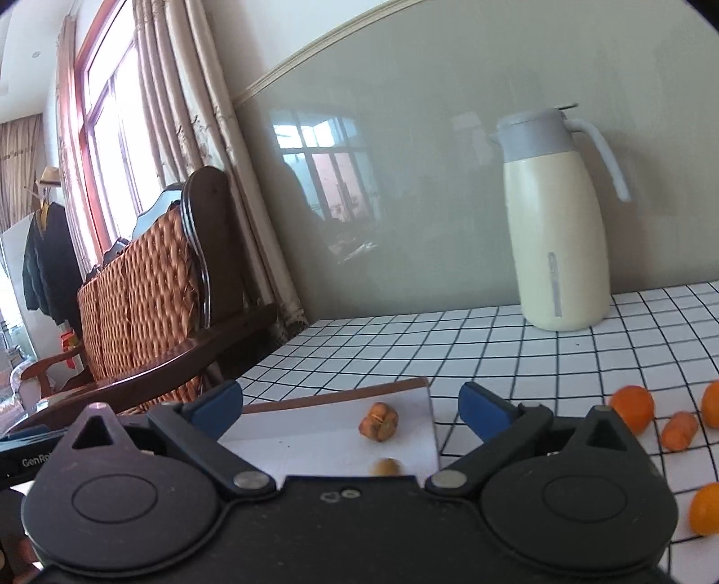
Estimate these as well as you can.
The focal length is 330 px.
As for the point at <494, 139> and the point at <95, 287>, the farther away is the point at <95, 287>.
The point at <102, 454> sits 5 centimetres from the camera.
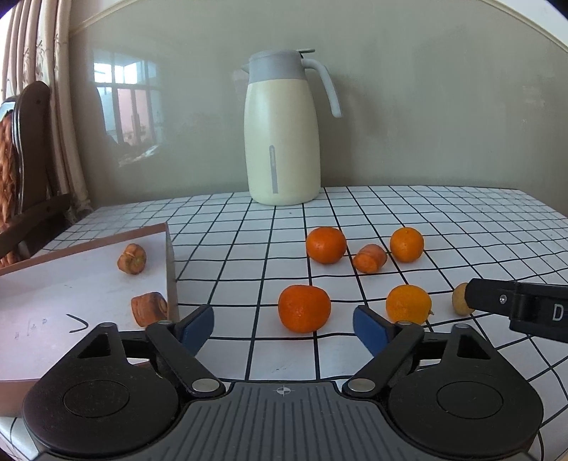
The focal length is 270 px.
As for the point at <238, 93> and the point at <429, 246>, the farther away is the point at <238, 93>.
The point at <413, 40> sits 40 centimetres from the camera.
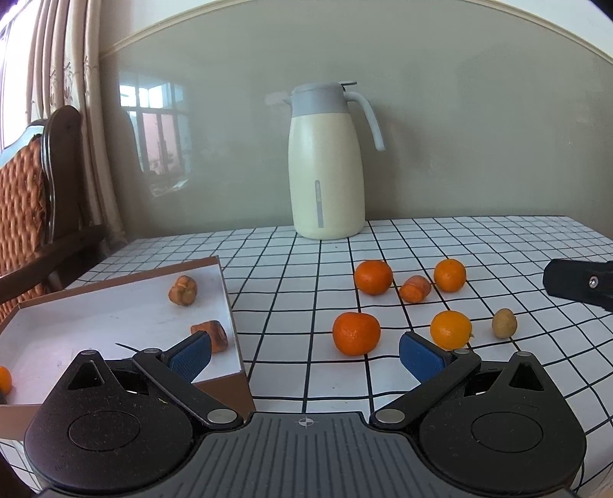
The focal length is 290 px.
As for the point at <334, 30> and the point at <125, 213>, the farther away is the point at <125, 213>.
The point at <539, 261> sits 33 centimetres from the camera.
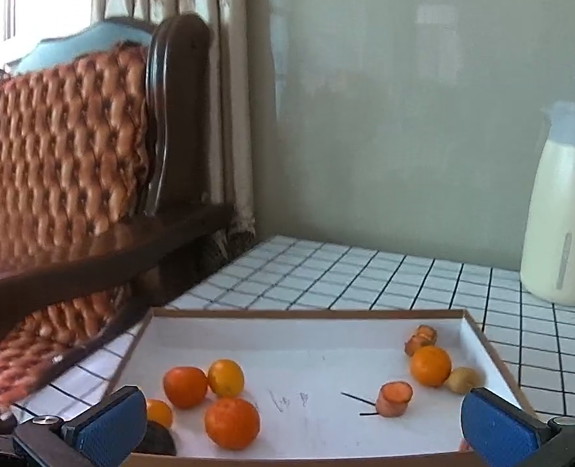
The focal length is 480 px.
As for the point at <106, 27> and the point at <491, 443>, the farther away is the point at <106, 27>.
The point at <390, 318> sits 47 centimetres from the camera.
